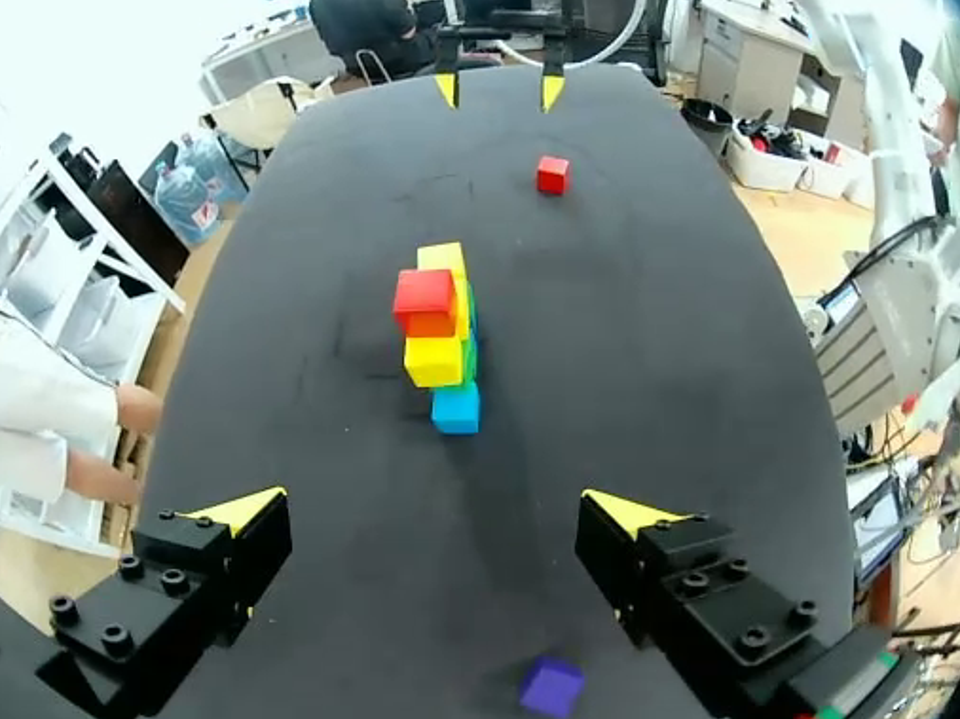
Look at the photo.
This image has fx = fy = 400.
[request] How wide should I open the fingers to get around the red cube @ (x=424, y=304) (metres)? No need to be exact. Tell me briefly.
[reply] Probably around 0.03 m.
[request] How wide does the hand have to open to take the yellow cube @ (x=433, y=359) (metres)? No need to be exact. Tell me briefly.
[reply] Maybe 0.03 m.
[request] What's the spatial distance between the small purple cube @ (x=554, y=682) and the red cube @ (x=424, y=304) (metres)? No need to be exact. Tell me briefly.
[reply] approx 0.24 m
